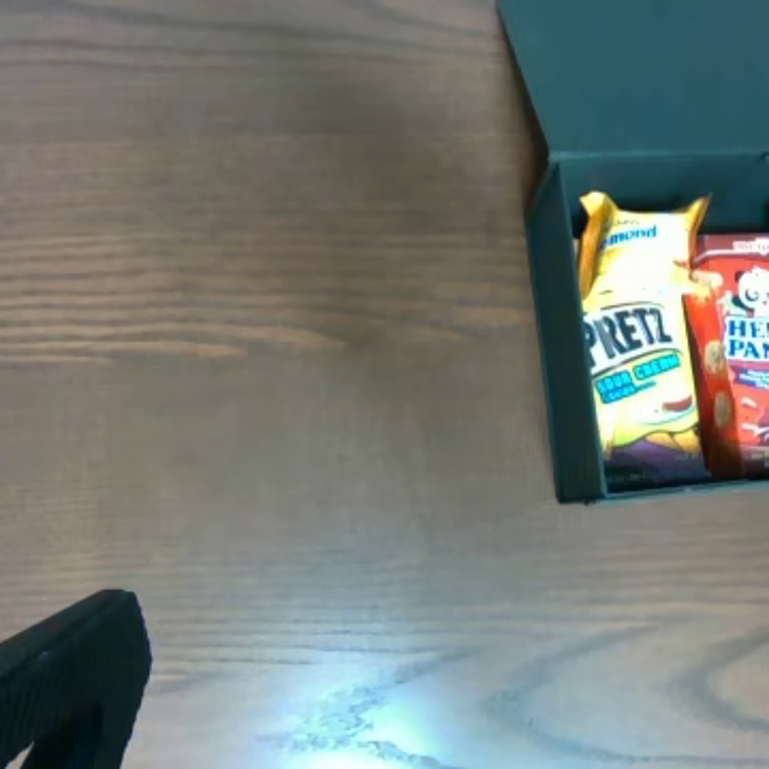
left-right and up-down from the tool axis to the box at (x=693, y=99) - right 137 mm; up 44 mm
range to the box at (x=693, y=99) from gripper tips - 394 mm
